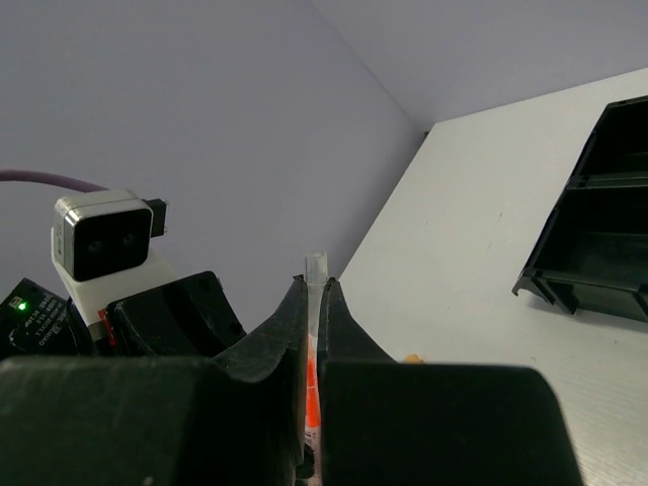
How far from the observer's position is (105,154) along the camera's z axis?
0.62 metres

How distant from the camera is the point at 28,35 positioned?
1.848 feet

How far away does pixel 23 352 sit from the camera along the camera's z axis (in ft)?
0.75

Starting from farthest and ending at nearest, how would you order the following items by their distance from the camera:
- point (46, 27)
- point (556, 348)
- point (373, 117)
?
point (373, 117) → point (46, 27) → point (556, 348)

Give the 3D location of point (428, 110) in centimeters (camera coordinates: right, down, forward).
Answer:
(21.5, -28.9, 88.7)

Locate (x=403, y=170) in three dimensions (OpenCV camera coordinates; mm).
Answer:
(166, -163, 935)

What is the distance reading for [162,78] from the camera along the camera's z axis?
0.66m

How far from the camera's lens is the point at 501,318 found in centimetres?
47.7

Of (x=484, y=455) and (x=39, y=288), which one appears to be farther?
(x=39, y=288)

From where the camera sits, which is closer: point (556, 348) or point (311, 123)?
point (556, 348)

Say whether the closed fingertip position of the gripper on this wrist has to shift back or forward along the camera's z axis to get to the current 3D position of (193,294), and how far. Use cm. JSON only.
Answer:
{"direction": "forward", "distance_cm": 7.6}

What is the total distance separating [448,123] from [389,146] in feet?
0.45

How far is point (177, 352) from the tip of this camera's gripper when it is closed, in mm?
99

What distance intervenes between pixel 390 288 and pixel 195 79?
491 millimetres

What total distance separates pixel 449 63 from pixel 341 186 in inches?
12.39

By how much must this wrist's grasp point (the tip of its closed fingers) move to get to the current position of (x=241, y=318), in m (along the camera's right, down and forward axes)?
(-0.165, 0.127, 0.594)

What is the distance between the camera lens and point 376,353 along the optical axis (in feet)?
0.27

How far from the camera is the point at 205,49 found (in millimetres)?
692

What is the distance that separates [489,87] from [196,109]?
0.54m

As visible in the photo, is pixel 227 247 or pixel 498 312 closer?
pixel 498 312

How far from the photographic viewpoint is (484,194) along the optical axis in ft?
2.09

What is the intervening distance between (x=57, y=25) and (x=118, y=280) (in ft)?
1.87

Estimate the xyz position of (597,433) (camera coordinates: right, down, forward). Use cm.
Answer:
(22.9, 16.8, 34.0)

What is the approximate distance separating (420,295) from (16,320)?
1.612 feet

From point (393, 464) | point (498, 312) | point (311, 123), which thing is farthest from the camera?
point (311, 123)

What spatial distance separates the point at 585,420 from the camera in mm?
352

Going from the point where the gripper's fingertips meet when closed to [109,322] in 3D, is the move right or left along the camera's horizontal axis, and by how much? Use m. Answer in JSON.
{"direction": "left", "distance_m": 0.109}
